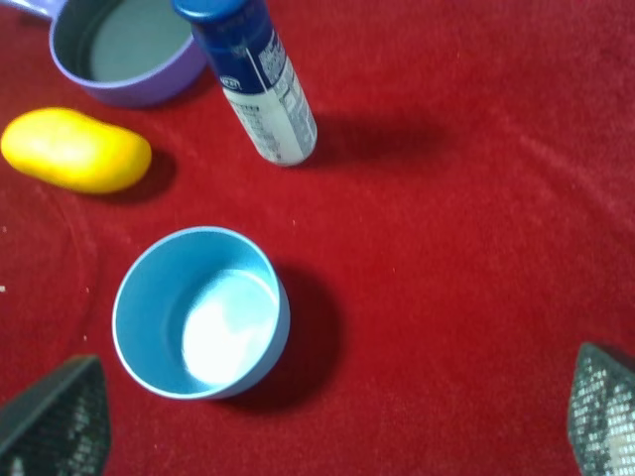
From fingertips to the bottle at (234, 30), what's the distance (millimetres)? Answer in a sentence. From the fingertips, the distance to the bottle comes to 264 millimeters.
